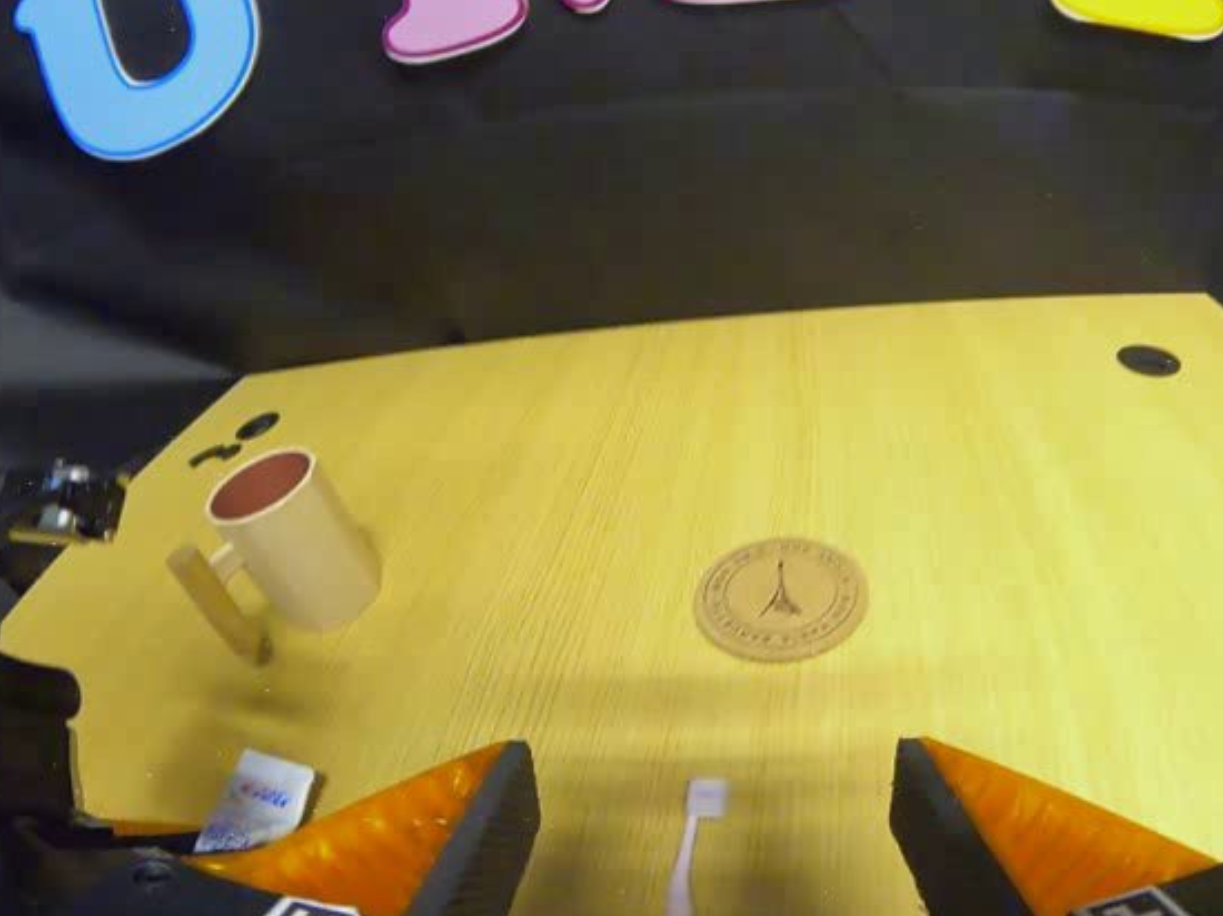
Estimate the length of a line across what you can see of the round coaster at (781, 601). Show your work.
True span ≈ 8.8 cm
Opposite edges: (697, 599), (866, 599)
Apparent span = 866 - 697 = 169 px
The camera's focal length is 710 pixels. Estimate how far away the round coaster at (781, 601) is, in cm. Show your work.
Depth = focal length * true span / apparent span = 710 * 8.8 / 169 = 37.0 cm
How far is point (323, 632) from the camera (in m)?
0.38
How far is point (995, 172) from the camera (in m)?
0.51
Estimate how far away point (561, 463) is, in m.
0.50
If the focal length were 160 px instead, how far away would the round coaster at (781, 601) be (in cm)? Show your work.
Depth = focal length * true span / apparent span = 160 * 8.8 / 169 = 8.3 cm
